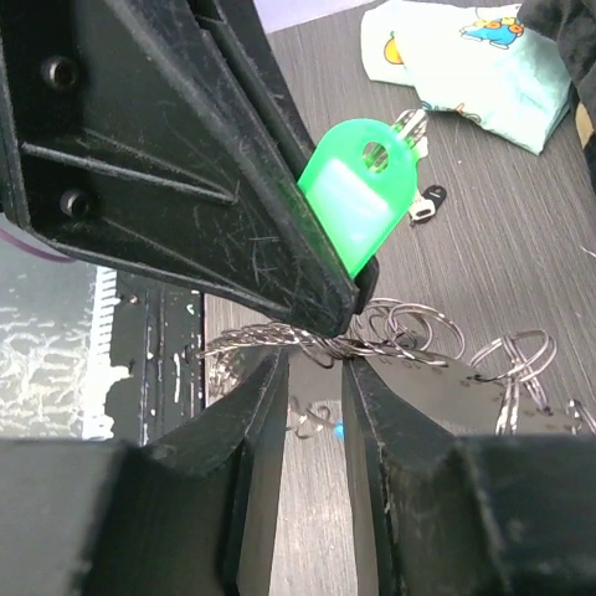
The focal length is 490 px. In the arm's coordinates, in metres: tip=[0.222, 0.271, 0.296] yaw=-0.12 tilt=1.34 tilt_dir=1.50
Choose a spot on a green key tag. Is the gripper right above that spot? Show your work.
Green key tag: at (359, 201)
Where the gripper would land: (313, 361)
Gap right in the image ≈ 0.022 m
Gap up in the image ≈ 0.011 m
Image right, in the arm's axes = (cos(yaw), sin(yaw)) = (cos(-0.12), sin(-0.12)) = (0.993, -0.120)
Image up, in the arm's axes = (-sin(yaw), cos(yaw)) = (0.120, 0.993)
Move = gap right · image right + gap up · image up = 0.022 · (0.993, -0.120) + 0.011 · (0.120, 0.993) = (0.023, 0.008) m
Target = tip + move = (0.222, 0.271) + (0.023, 0.008) = (0.245, 0.279) m
Distance to move = √(0.023² + 0.008²) = 0.024 m
Lined up (within 0.02 m)? 0.024 ≥ 0.02, so no
